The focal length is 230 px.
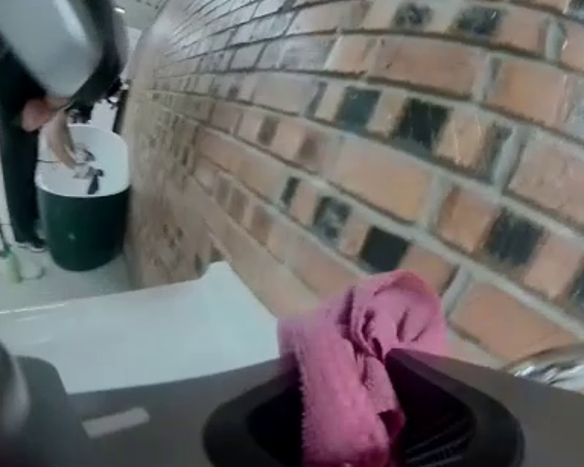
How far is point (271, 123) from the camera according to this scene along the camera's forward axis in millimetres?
324

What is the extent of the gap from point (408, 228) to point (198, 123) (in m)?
0.54

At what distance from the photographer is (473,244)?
0.14m

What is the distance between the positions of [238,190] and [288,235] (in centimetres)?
14.1

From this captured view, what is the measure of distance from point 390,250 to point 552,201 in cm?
14.4

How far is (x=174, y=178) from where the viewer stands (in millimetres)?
652

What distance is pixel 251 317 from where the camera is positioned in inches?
12.97

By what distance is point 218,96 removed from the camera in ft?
1.52

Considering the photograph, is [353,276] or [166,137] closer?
[353,276]

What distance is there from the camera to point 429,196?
0.549 ft

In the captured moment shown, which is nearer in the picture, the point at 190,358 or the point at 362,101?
the point at 362,101

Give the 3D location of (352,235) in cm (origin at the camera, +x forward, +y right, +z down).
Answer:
(22.7, 6.0, 0.1)

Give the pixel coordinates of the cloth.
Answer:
(356,350)

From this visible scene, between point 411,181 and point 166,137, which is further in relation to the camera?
point 166,137

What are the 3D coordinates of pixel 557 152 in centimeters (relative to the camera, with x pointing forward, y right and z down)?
(8.9, 18.3, -6.4)

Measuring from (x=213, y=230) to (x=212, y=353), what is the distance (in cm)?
23.7

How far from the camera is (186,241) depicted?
576 millimetres

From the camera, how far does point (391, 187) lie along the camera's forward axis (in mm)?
194
